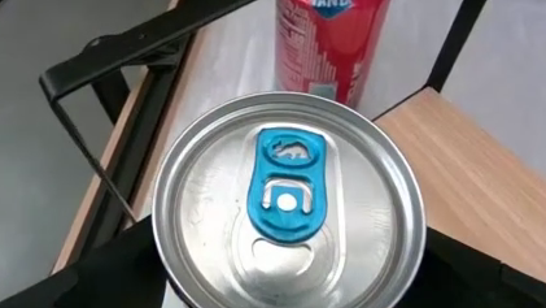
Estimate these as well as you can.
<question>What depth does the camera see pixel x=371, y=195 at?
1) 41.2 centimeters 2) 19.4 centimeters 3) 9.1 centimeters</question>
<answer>3</answer>
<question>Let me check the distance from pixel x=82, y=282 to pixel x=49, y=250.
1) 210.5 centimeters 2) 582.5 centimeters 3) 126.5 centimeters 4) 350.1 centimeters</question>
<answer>3</answer>
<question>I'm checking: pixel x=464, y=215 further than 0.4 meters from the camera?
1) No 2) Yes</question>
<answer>1</answer>
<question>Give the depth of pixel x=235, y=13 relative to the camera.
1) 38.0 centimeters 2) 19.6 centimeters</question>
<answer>1</answer>
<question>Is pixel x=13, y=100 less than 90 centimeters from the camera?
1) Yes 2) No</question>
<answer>2</answer>
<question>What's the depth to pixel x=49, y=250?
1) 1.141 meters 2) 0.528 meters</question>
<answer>1</answer>
